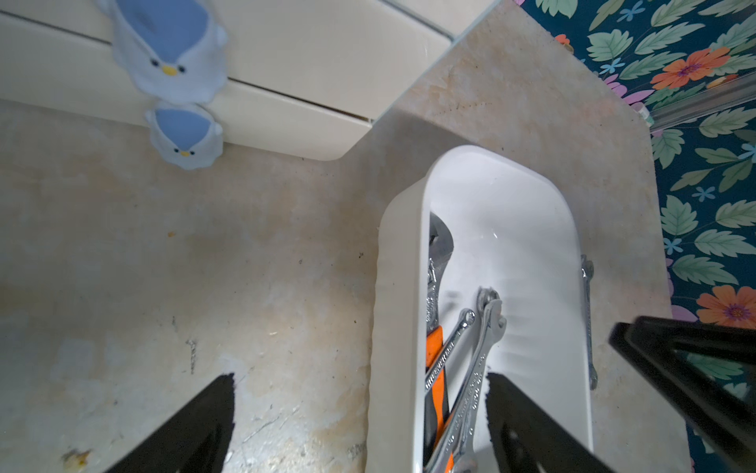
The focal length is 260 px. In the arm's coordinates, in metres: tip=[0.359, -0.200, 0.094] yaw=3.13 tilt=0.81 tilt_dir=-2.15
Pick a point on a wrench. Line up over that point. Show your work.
Wrench: pixel (492, 322)
Going straight down, the gripper lands at: (305, 347)
Error right in the image ~ 0.159 m
Error up in the image ~ 0.006 m
Image right, in the arm's axes = (cos(yaw), sin(yaw)) = (cos(3.13), sin(3.13)) = (-1.000, 0.012)
Image up, in the arm's axes = (-sin(yaw), cos(yaw)) = (-0.012, -1.000)
Move = error right * image right + error up * image up = 0.159 * (-1.000, 0.012) + 0.006 * (-0.012, -1.000) = (-0.159, -0.004) m
Goal = tip + move = (0.359, -0.200) + (-0.159, -0.004) = (0.200, -0.204) m
Distance to move = sqrt((-0.159)**2 + (-0.004)**2) = 0.159 m
Lined up before moving (within 0.02 m)? 0.159 >= 0.02, so no
